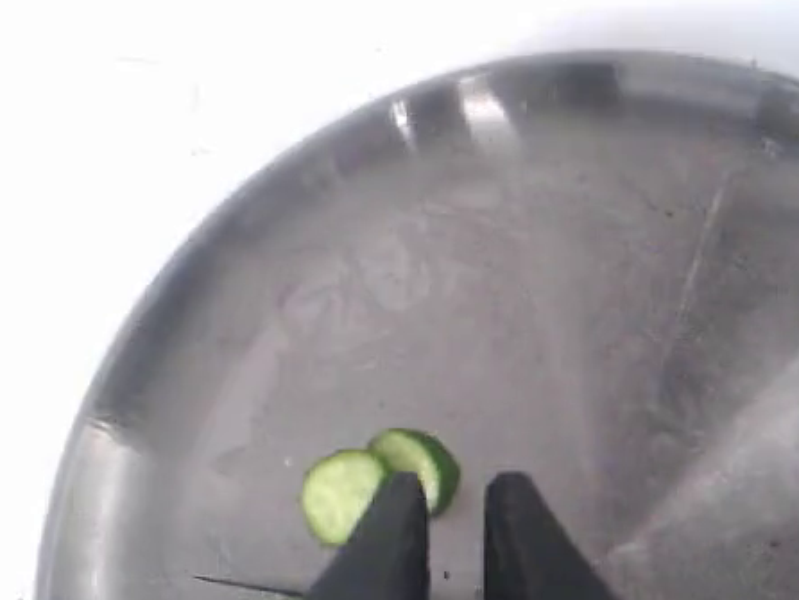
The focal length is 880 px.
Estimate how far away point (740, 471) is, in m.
0.213
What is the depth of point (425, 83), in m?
0.239
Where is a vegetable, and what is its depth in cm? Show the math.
Pixel: (412, 450)
Opposite edges: (390, 430), (452, 495)
Apparent size = √((452 − 390)² + (495 − 430)²) = 90 px
True size ≈ 2.2 cm
Distance = focal length × true size ÷ apparent size = 880 × 2.2 ÷ 90 = 21.5 cm
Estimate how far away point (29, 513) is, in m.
0.229
